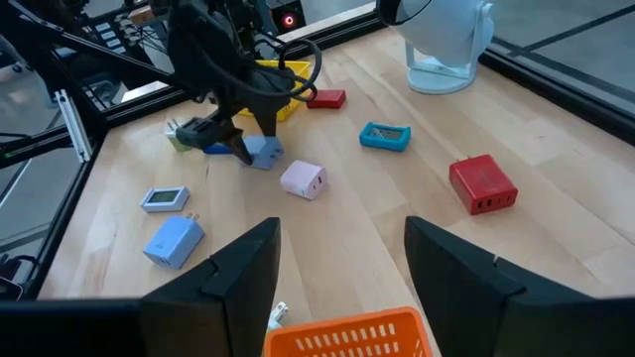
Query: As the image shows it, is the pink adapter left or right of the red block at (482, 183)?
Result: Left
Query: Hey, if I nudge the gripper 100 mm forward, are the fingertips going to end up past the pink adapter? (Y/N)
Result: N
